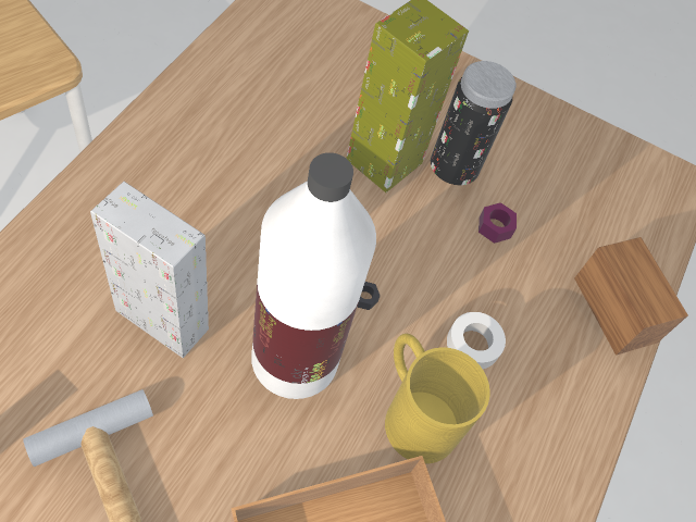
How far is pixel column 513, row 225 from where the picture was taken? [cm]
88.5 cm
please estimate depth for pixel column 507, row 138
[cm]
97.9 cm
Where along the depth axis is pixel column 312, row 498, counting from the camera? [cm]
70.9 cm
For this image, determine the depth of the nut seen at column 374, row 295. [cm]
82.1 cm
